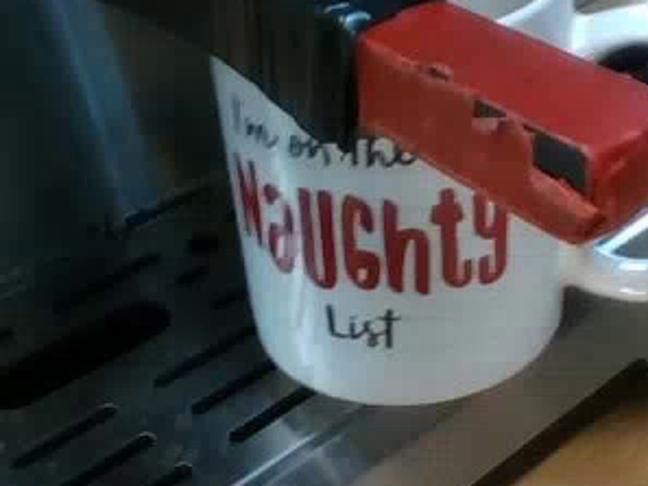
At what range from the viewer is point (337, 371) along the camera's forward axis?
29.7 cm

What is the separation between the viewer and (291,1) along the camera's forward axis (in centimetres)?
20.2

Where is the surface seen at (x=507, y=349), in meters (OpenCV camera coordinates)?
(0.041, 0.024, 0.297)

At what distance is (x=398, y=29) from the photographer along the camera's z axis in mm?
196

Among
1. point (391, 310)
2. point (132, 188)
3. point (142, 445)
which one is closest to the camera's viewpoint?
point (391, 310)

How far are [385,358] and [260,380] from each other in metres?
0.065

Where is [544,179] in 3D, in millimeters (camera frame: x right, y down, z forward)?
(29, -8, 175)

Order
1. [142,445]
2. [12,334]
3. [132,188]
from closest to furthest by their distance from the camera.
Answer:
[142,445] → [12,334] → [132,188]

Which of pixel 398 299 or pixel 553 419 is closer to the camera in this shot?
pixel 398 299

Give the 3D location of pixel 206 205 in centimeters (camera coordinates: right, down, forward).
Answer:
(-3.6, -1.1, 41.3)

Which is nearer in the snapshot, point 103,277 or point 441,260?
point 441,260

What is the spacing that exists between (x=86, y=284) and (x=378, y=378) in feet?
0.396

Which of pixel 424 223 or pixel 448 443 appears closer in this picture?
pixel 424 223

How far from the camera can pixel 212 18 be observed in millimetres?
218

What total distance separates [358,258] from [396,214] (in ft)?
0.049

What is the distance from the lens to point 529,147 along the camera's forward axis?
0.175 m

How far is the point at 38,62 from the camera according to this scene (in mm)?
364

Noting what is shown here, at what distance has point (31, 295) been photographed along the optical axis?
379 millimetres

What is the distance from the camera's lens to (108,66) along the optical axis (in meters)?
0.379

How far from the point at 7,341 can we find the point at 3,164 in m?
0.048

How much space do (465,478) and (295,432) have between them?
0.177ft

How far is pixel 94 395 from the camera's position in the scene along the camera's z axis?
0.345 metres
